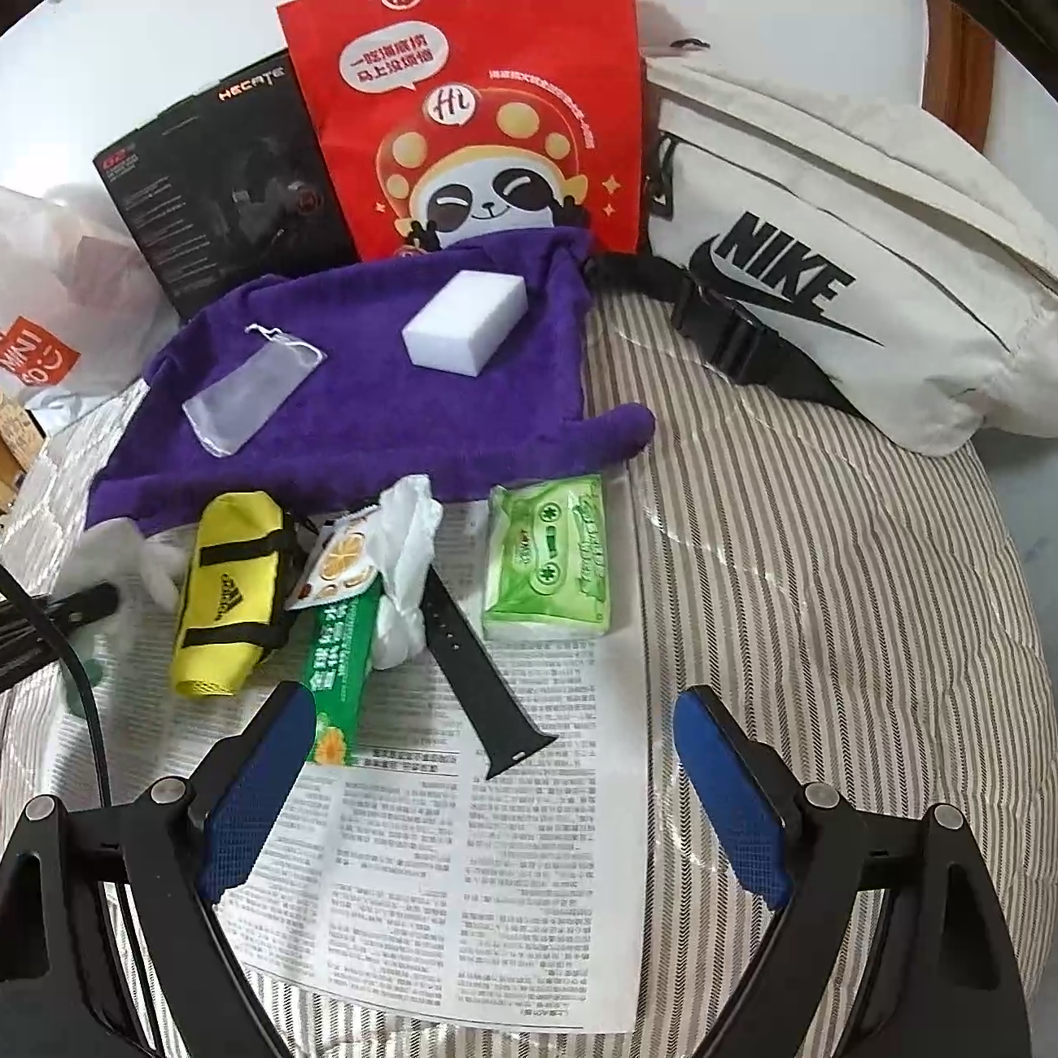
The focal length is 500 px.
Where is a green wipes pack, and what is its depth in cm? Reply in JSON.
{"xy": [551, 562], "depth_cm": 20.4}
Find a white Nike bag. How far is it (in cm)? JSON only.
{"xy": [852, 269], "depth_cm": 19.1}
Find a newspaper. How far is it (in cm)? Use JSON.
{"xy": [486, 880], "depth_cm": 17.1}
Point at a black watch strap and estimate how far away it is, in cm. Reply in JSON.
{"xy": [478, 676], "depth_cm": 21.6}
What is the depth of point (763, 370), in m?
0.267
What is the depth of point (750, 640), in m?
0.206
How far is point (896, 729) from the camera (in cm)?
17.1
